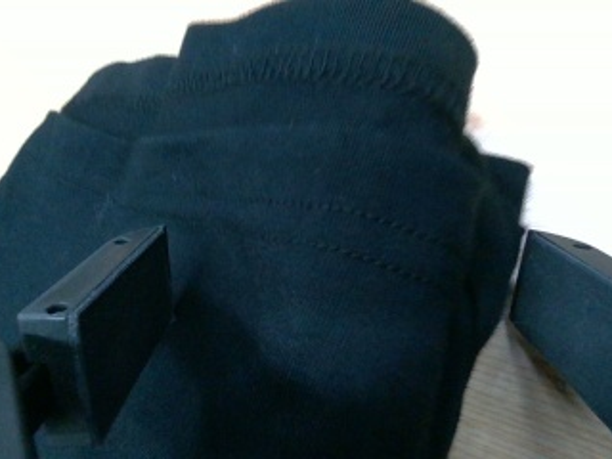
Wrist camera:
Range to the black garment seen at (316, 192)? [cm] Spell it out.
seven centimetres
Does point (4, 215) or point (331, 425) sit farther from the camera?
point (4, 215)
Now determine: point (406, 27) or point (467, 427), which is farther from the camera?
point (467, 427)
